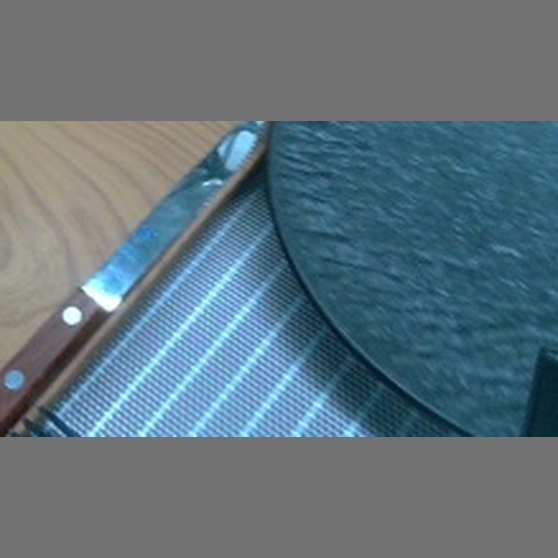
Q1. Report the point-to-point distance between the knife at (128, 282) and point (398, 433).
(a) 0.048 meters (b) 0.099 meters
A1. b

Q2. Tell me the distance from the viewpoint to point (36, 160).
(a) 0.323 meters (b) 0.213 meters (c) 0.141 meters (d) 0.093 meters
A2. b

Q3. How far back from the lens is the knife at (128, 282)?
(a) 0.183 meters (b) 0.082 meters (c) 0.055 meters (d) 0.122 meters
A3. a

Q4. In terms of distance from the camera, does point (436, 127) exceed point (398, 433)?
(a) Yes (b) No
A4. a

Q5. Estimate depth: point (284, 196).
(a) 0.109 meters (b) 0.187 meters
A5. b

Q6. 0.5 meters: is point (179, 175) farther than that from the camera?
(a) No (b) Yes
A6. a

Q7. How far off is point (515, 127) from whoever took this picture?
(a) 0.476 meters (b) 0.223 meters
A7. b

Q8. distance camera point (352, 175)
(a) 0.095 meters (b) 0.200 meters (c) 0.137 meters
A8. b

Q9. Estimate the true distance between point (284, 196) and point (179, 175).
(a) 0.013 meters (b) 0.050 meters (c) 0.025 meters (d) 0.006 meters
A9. b

